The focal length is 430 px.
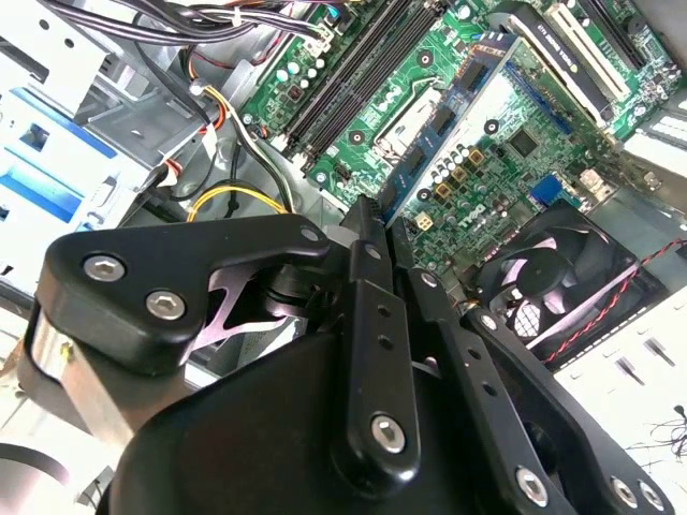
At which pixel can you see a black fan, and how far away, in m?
[547,279], 0.276 m

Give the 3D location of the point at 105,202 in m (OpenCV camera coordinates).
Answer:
(-0.112, -0.024, 0.199)

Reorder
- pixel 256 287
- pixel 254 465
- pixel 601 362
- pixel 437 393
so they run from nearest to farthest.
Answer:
pixel 254 465 → pixel 437 393 → pixel 256 287 → pixel 601 362

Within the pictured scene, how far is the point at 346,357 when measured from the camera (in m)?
0.08

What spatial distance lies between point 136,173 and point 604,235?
0.26 metres

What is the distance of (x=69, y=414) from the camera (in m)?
0.08

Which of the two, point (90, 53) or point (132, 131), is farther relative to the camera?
point (132, 131)

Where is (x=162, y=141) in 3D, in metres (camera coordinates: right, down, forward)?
(-0.092, -0.058, 0.218)

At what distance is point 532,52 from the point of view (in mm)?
240

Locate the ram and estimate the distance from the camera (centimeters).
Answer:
(451,119), 16.0 centimeters

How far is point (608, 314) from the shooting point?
239 mm

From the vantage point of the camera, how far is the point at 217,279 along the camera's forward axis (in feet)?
0.30

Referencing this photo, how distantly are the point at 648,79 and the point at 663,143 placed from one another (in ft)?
0.17

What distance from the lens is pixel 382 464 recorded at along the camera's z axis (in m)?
0.06

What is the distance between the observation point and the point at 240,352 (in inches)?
11.20

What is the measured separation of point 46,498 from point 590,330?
46.9cm

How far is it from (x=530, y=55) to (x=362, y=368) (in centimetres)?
24.3

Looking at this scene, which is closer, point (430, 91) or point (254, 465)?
point (254, 465)

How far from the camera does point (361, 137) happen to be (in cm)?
33.2
